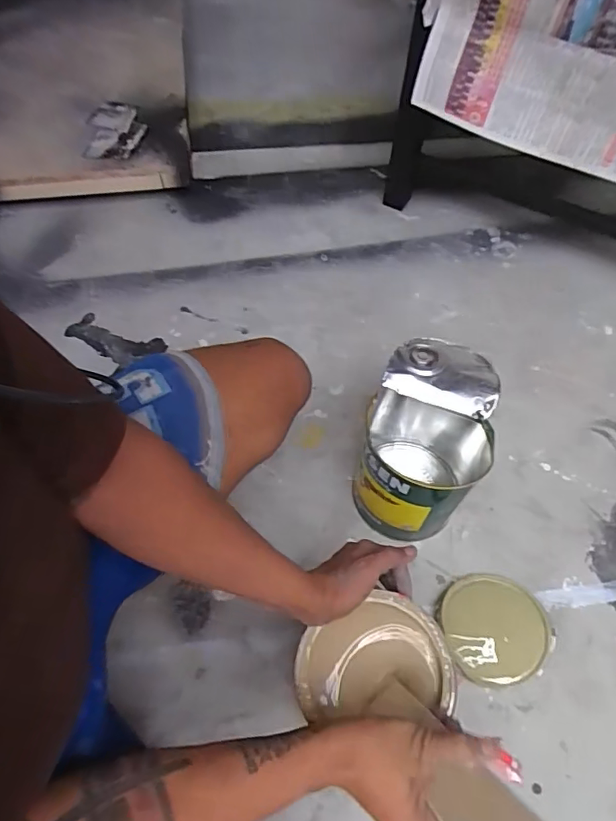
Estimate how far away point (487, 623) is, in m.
0.742
